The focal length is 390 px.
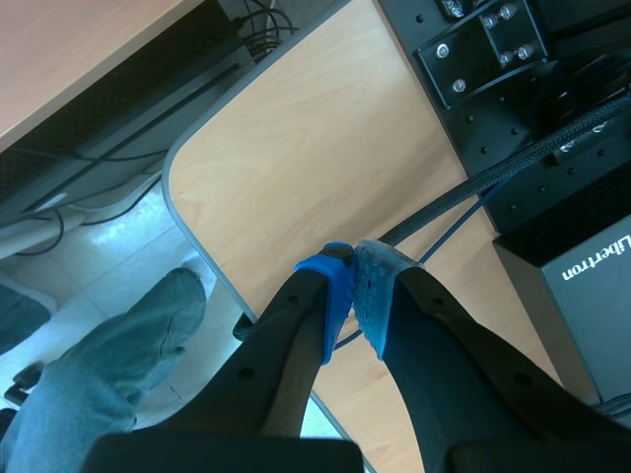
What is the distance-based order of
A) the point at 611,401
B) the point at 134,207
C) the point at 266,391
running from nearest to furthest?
the point at 266,391, the point at 611,401, the point at 134,207

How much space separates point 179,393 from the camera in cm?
125.9

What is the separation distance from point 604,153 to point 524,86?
0.101 meters

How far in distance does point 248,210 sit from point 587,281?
28.4 centimetres

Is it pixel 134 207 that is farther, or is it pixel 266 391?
pixel 134 207

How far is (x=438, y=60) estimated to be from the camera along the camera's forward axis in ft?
1.010

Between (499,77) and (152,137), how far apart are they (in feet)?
1.706

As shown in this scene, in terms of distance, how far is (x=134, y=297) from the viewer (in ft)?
3.765

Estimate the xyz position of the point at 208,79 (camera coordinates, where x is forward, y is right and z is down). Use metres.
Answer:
(0.530, -0.152, -0.227)

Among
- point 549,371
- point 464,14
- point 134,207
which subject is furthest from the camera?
point 134,207

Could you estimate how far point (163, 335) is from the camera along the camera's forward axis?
2.526 ft

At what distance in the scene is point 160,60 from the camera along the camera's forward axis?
441 mm

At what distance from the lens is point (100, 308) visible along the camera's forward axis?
3.775 ft

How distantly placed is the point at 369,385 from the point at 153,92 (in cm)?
42.8

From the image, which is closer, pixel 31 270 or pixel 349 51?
pixel 349 51

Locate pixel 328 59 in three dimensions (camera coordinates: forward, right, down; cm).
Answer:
(31.8, 0.8, -15.3)

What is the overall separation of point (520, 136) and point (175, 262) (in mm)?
999

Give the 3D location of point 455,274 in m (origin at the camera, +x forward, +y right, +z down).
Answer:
(0.380, 0.134, 0.030)

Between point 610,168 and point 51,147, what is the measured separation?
608mm

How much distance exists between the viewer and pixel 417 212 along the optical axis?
0.330 m

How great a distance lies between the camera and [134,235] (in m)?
1.097

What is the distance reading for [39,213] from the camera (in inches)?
26.26

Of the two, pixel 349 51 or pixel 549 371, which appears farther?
pixel 549 371
